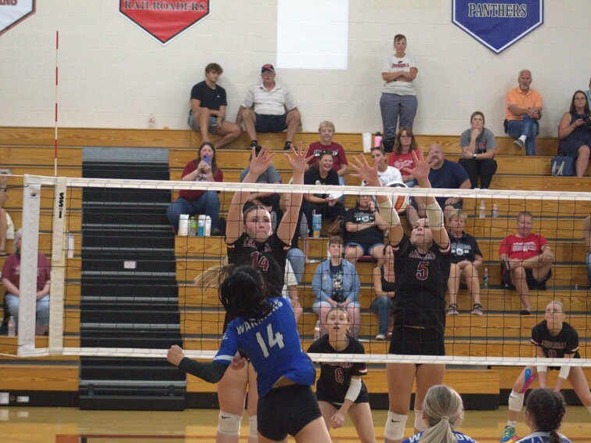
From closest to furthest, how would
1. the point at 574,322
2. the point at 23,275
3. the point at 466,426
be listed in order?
the point at 23,275 < the point at 466,426 < the point at 574,322

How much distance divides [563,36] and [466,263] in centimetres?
636

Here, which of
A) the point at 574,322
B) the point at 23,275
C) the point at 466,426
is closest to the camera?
the point at 23,275

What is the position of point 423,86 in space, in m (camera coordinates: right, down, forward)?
(2.34, -2.46, 14.95)

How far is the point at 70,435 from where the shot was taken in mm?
8411

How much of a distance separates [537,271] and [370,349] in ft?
10.1

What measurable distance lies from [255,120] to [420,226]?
781 cm

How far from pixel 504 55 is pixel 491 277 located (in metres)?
5.13

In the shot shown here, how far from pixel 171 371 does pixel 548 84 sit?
9063mm

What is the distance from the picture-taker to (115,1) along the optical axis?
14.6m

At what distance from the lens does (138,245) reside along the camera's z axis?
12.0 meters

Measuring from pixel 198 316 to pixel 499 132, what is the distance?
280 inches

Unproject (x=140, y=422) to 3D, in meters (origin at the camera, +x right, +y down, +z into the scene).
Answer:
(-1.73, 2.24, 9.16)

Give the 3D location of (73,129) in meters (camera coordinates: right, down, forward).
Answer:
(-3.87, -1.61, 14.34)

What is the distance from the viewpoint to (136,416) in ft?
31.1

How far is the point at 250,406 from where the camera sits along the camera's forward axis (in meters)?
6.36

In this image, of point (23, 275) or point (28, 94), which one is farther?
point (28, 94)

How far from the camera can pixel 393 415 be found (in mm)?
6728

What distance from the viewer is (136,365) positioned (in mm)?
10317

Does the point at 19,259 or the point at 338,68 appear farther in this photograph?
the point at 338,68

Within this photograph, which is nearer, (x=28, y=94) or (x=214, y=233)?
(x=214, y=233)

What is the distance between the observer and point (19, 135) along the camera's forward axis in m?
14.3

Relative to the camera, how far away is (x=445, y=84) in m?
15.0
